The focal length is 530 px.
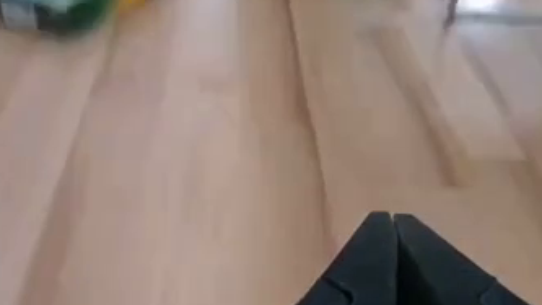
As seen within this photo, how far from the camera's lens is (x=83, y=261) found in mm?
253

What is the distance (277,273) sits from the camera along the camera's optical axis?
249 millimetres

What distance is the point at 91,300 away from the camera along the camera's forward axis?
0.779ft

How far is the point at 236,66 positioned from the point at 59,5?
128 millimetres

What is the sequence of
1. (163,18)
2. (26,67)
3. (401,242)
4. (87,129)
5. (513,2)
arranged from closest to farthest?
(401,242) < (87,129) < (26,67) < (163,18) < (513,2)

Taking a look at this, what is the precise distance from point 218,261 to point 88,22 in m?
0.245

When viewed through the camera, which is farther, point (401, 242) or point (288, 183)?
point (288, 183)

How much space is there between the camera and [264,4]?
0.465 meters

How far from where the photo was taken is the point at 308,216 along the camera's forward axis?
277mm

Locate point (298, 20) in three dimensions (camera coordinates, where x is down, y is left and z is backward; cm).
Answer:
(-11.2, -2.5, -44.7)

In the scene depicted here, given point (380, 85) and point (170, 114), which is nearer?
point (170, 114)

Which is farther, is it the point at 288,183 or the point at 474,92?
the point at 474,92

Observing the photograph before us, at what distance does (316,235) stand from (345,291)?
7.77 inches

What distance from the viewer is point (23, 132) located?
0.322 metres

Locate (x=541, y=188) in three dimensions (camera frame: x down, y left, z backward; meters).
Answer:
(0.022, -0.162, -0.296)

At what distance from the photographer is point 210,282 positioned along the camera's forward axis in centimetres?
24.5

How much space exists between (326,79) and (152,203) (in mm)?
159

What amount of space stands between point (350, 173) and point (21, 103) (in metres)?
0.205

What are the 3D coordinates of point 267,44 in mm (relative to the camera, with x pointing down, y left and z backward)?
(-83, 1, -413)

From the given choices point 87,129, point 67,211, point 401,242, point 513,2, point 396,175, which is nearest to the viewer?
point 401,242

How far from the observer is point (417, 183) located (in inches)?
11.70

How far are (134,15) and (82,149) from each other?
0.166 metres

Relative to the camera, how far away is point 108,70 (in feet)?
1.230
